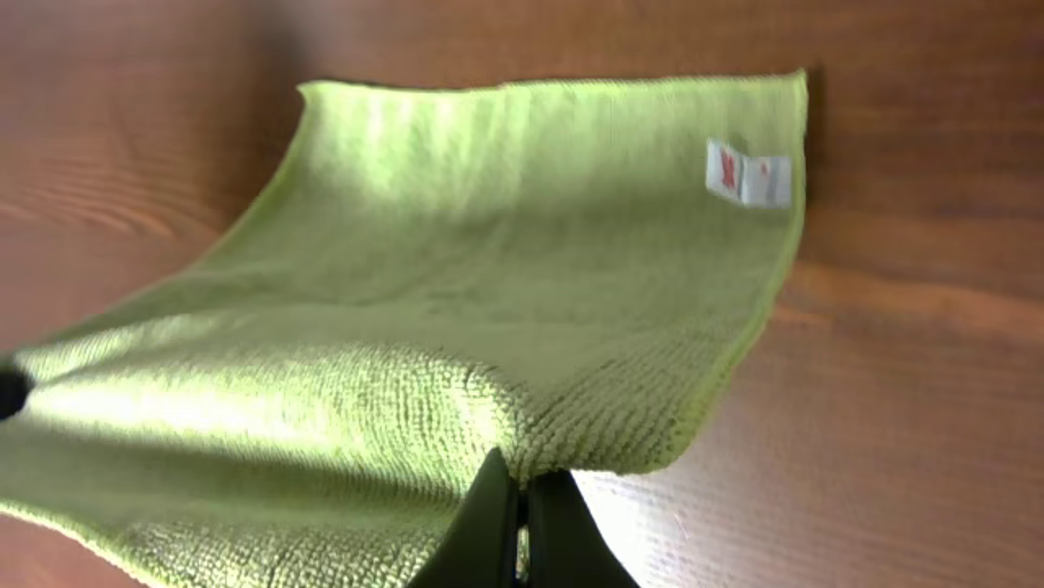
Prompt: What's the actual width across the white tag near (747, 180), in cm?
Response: 2.0 cm

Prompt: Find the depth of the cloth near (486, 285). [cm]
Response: 25.7 cm

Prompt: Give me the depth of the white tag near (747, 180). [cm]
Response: 22.2 cm

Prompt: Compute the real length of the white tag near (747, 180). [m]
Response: 0.034 m

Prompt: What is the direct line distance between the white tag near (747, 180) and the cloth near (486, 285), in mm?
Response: 125 mm

